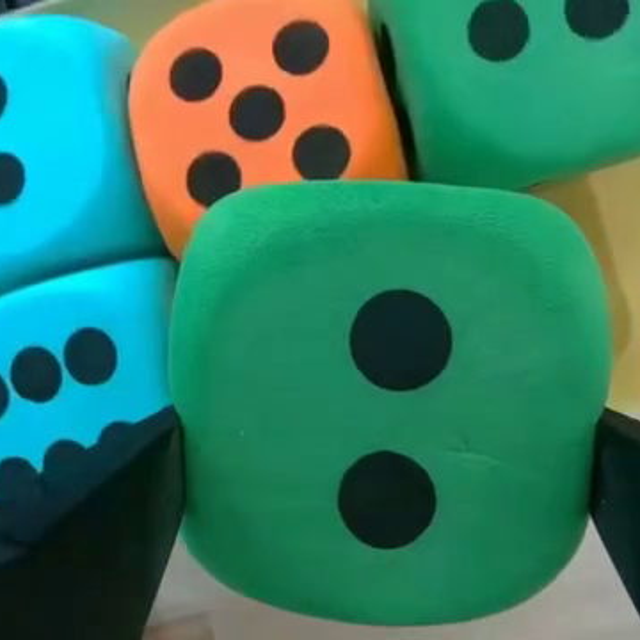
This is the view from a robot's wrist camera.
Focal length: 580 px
Say whether the arm needs to shift left or right to align with the green die located at column 544, row 82.
right
